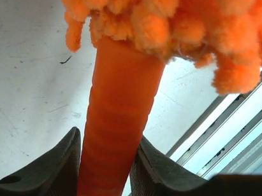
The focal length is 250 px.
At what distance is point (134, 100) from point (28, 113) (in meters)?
0.163

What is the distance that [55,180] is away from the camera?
73 mm

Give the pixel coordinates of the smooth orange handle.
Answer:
(117, 116)

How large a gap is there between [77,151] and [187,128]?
158 millimetres

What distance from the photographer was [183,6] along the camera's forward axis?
7.4 cm

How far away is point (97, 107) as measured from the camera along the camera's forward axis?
0.338 ft

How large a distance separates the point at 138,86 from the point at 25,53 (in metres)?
0.145

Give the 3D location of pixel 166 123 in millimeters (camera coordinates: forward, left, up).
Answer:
(247, -34, -25)

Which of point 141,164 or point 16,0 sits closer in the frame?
point 141,164

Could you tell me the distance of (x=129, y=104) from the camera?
0.323 ft

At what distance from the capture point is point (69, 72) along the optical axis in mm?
214

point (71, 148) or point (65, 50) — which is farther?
point (65, 50)

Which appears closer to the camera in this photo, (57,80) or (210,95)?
(57,80)

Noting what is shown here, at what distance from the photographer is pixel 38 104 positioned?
0.738 ft

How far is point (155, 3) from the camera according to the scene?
2.87 inches

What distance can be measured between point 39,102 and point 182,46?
0.178m

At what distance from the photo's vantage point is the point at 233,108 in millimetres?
246

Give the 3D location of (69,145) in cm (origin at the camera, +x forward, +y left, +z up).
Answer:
(11.0, 2.8, -2.1)
